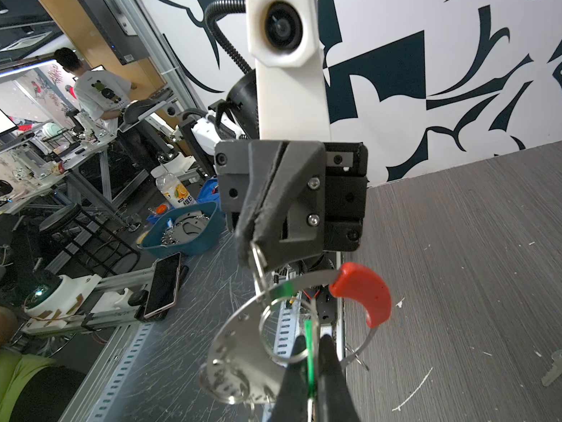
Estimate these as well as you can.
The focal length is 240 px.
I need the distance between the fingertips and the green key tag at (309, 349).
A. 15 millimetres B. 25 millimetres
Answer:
A
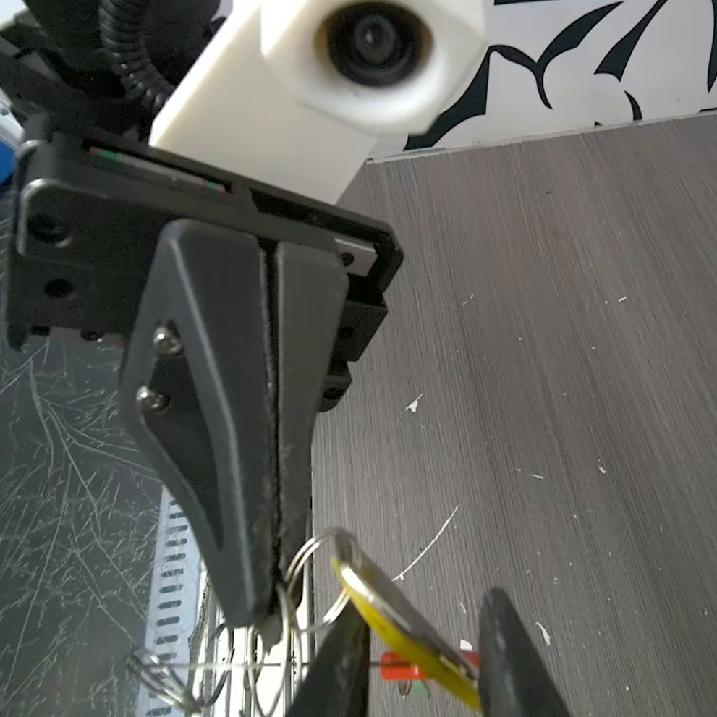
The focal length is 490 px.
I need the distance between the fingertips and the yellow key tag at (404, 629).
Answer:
6 millimetres
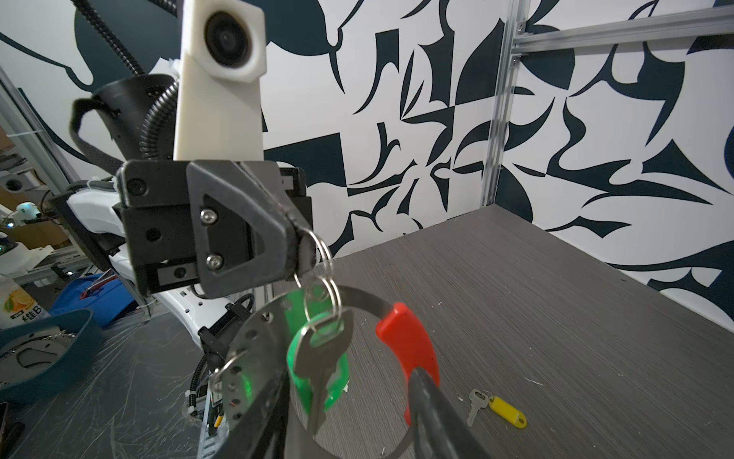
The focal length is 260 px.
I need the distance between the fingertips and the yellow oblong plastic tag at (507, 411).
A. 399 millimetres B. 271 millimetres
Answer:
A
